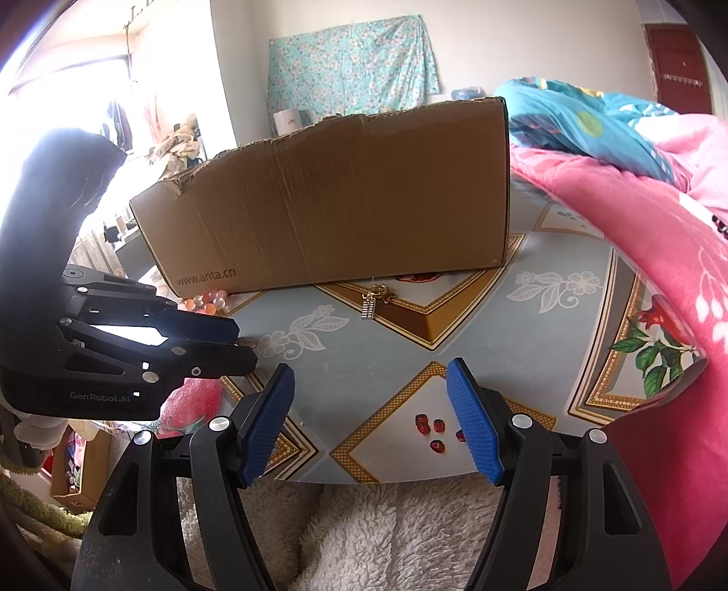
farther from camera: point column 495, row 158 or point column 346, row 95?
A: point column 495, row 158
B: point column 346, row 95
B

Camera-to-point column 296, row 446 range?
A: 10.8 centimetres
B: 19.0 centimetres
A

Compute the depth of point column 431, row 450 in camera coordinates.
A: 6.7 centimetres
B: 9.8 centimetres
B

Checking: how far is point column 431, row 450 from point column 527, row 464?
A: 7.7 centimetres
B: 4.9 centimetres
B

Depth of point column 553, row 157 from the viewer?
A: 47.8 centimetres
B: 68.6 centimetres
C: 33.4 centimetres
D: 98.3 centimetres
C

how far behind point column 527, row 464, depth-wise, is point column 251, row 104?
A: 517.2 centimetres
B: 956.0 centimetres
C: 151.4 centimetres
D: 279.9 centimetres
C

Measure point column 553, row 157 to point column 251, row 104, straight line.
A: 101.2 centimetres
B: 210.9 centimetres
B

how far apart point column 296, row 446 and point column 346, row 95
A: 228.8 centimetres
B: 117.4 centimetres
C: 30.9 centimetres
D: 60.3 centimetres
A

